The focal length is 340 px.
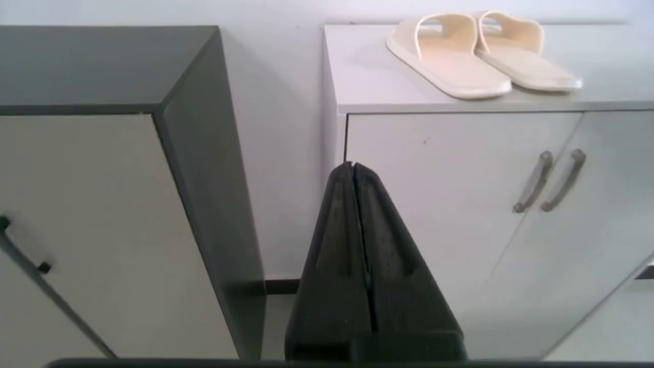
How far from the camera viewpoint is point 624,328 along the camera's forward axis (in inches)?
32.26

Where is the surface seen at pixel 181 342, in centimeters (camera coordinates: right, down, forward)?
(-23.2, 24.7, 53.0)

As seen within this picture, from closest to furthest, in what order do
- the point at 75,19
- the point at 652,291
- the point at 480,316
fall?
the point at 75,19
the point at 480,316
the point at 652,291

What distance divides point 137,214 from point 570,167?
0.441 meters

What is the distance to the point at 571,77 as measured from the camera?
0.285 meters

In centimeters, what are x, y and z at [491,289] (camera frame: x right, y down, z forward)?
(23.6, 14.5, 47.6)

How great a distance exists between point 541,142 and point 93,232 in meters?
0.462

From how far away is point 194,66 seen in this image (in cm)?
34.3

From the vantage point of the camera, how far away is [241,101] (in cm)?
51.2

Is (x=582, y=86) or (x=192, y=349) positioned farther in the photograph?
(x=192, y=349)

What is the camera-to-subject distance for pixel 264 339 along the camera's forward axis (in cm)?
78.3

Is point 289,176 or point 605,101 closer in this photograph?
point 605,101

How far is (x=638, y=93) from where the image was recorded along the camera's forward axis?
0.298 m

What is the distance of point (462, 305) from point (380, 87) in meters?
0.370

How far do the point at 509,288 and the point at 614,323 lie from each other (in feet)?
2.004

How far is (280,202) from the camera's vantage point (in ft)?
2.153

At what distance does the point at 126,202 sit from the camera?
33.1cm

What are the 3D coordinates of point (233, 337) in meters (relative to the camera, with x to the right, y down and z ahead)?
(-0.150, 0.241, 0.535)

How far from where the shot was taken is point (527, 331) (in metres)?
0.572

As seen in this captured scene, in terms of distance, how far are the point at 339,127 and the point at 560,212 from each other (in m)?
0.280

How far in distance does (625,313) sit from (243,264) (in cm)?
96.7

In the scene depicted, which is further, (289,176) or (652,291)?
(652,291)

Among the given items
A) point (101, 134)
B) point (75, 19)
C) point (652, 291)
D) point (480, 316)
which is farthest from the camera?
point (652, 291)
